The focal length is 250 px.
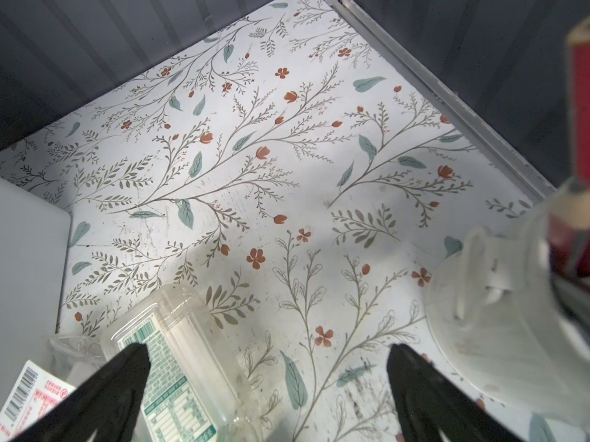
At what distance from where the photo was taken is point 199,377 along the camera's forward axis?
139 millimetres

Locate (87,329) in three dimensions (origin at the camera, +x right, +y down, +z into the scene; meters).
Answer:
(-0.192, 0.095, 0.212)

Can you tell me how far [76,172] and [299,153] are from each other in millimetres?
284

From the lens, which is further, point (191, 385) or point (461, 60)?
point (461, 60)

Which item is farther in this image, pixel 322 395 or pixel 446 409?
pixel 322 395

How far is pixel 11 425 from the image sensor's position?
14.6 cm

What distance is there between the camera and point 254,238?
22.3 cm

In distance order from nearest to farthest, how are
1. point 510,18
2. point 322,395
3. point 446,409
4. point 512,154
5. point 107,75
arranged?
1. point 446,409
2. point 322,395
3. point 510,18
4. point 512,154
5. point 107,75

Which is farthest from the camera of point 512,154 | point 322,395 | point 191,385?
point 512,154

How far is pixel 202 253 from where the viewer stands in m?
0.224

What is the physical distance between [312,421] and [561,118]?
0.290 meters

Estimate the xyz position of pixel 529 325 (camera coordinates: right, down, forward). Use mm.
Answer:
(75, 32, 90)

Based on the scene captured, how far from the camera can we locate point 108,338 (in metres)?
0.143

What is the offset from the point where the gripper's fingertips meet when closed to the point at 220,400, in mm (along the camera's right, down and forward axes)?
(-31, 46, 42)

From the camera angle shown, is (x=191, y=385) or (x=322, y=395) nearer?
(x=191, y=385)

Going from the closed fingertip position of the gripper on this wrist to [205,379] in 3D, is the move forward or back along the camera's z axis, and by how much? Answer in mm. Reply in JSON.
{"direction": "forward", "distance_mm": 45}

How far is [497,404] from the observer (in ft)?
0.542

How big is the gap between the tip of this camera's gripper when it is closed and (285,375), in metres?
0.104

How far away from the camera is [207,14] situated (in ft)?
1.157

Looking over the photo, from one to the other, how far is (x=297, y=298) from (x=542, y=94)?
0.836 ft

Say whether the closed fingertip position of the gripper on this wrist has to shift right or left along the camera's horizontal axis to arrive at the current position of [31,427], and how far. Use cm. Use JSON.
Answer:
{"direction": "left", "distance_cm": 5.2}

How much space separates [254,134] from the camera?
10.49 inches

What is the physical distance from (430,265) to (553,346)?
0.391 ft

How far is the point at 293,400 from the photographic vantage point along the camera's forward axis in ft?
0.578

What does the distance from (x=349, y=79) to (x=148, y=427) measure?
32.0cm

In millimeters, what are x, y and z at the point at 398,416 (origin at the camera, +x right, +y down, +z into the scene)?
(37, 66, 96)

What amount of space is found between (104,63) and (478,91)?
1.587ft
